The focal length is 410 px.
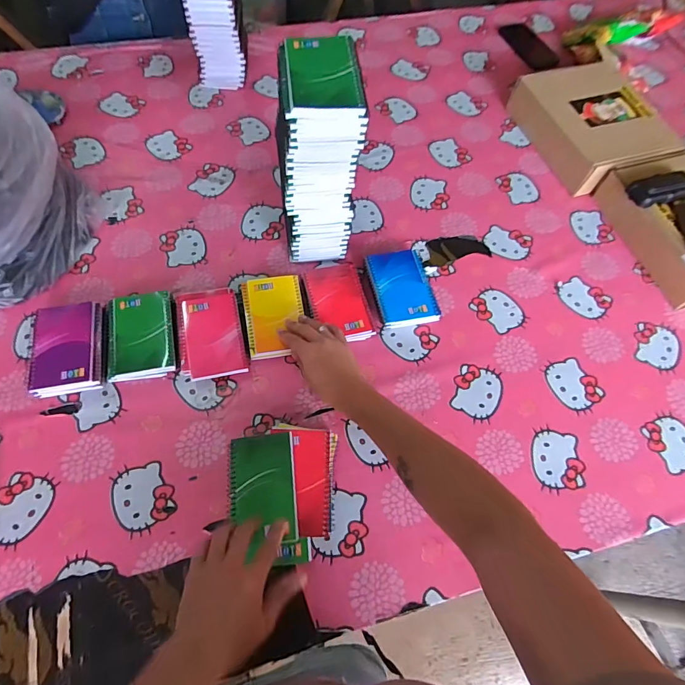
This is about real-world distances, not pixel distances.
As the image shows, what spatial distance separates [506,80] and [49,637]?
130.3 cm

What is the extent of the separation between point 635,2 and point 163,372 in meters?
1.583

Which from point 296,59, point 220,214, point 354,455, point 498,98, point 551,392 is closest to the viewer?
point 296,59

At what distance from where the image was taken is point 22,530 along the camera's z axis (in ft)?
1.622

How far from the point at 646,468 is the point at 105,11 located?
1458 millimetres

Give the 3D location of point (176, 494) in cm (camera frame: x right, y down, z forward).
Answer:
(-21.8, 20.0, 53.0)

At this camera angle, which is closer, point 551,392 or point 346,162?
point 346,162

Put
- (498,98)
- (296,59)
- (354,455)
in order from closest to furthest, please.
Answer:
(296,59) < (354,455) < (498,98)

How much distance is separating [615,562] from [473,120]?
152.0 cm

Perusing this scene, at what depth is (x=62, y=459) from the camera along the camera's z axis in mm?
535

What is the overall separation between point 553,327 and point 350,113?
1.549ft

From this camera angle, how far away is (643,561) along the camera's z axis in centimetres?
147.6

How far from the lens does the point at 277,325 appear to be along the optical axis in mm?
631

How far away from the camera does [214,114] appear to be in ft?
2.847

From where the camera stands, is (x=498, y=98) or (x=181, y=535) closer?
(x=181, y=535)

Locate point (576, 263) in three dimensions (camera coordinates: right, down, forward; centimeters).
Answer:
(42.0, -14.2, 77.1)

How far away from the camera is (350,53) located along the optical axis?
50.4 cm

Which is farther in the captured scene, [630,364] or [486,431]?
[630,364]

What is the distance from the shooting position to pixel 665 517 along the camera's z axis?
585 mm

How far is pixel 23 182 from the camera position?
0.596 m

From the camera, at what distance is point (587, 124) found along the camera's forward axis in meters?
0.828

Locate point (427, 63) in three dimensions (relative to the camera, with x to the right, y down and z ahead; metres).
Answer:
(0.202, -0.671, 1.025)

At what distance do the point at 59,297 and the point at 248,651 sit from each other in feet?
1.887
